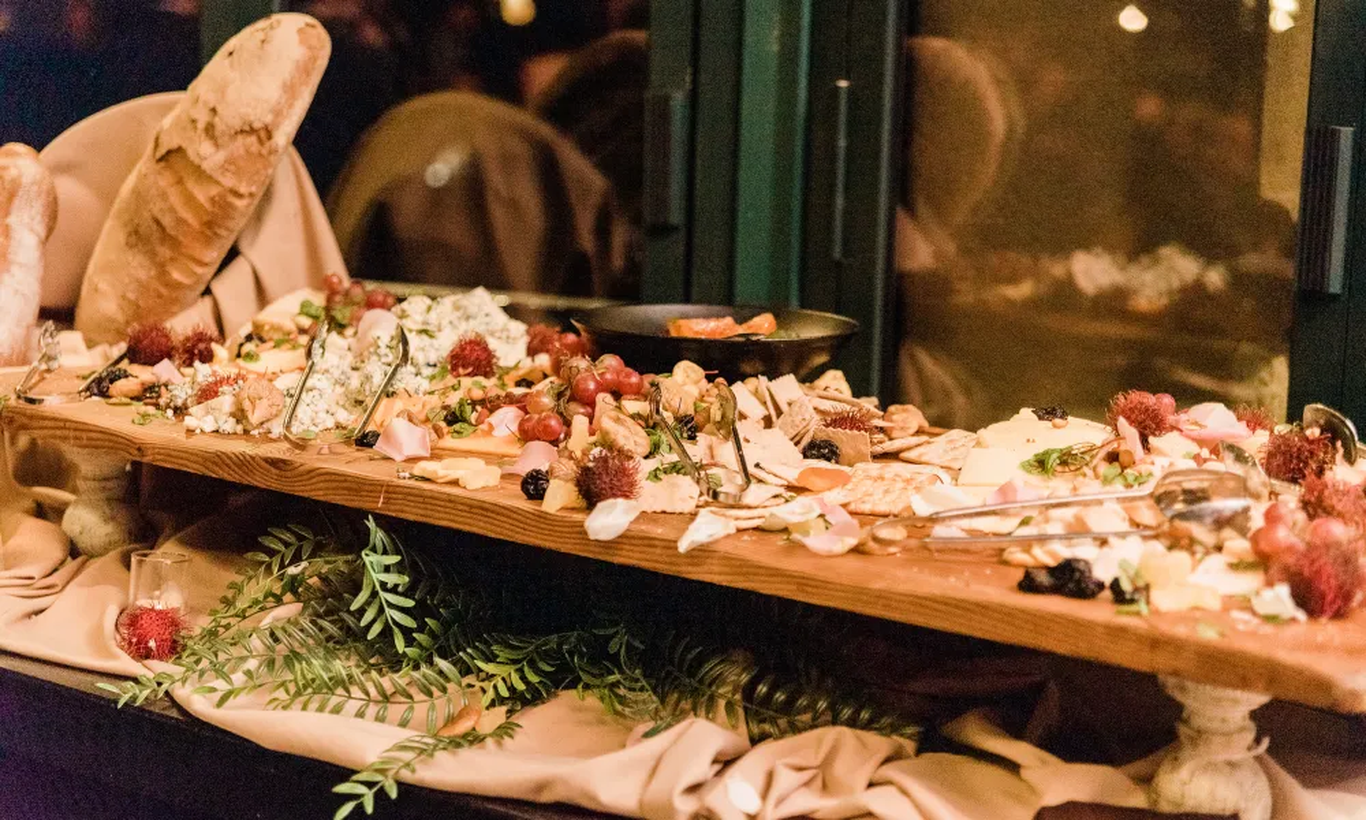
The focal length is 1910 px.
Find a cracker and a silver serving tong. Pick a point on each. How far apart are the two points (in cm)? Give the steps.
Cracker: pixel (880, 488), depth ≈ 126.0 cm
Silver serving tong: pixel (1164, 492), depth ≈ 115.1 cm
Gap in the image plane ≈ 16.0 cm
Depth gap = 126.0 − 115.1 = 10.9 cm
Total distance = √(gap in the image plane² + depth gap²) = √(16.0² + 10.9²) = 19.4 cm
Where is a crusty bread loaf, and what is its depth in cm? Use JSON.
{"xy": [201, 175], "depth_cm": 162.4}
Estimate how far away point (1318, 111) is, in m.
1.47
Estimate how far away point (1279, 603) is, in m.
1.06
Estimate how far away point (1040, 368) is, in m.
1.67
